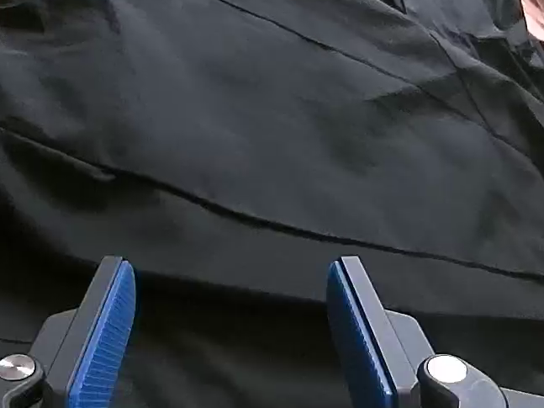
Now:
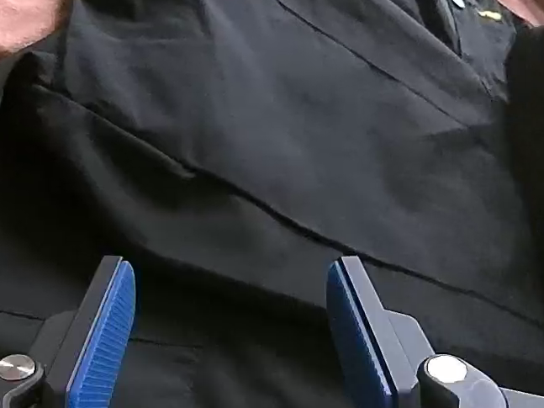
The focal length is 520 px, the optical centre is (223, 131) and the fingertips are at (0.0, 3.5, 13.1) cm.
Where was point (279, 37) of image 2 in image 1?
[197, 23]
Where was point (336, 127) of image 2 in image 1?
[265, 104]
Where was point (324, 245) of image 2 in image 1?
[260, 227]
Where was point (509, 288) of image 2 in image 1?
[477, 244]
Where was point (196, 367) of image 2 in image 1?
[133, 364]
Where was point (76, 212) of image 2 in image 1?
out of view
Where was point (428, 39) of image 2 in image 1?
[364, 1]
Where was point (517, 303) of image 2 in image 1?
[486, 258]
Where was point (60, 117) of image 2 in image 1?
out of view
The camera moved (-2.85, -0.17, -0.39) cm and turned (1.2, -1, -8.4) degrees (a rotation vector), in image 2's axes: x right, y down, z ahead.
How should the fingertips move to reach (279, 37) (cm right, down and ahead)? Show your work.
Match in image 1: (197, 23)
Lens distortion: small
Corrected for the turn = (197, 23) rotated by (-1.2, 1, 8.4) degrees = (221, 32)
Disparity in x = 221 - 279 = -58 px
Pixels from centre = 221 - 223 = -2 px
Depth = (focal length * move right - pixels from centre * move ahead) / disparity = (520 * (-2.85) - (-2) * (-0.39)) / (-58) = (-1482 - 0.78) / (-58) = -1482.78 / (-58) = 25.6 cm
Right of the camera = (x - centre x) * depth / focal length = (279 - 223) * 25.6 / 520 = 2.8 cm
Down from the camera = (y - centre y) * depth / focal length = (37 - 131) * 25.6 / 520 = -4.6 cm
From the fingertips = (right, down, depth) - fingertips = (2.8, -4.6, 25.6) - (0.0, 3.5, 13.1) = (2.8, -8.1, 12.5) cm
Would closing now pinch that exact spot? no
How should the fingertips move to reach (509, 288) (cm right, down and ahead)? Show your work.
Match in image 1: (477, 244)
Lens distortion: too large to triangulate
Depth: about 23.4 cm
Right of the camera: about 15.1 cm
Down from the camera: about 8.3 cm
From the fingertips = (right, down, depth) - fingertips = (15.1, 8.3, 23.4) - (0.0, 3.5, 13.1) = (15.1, 4.8, 10.3) cm
Would closing now pinch that exact spot? no
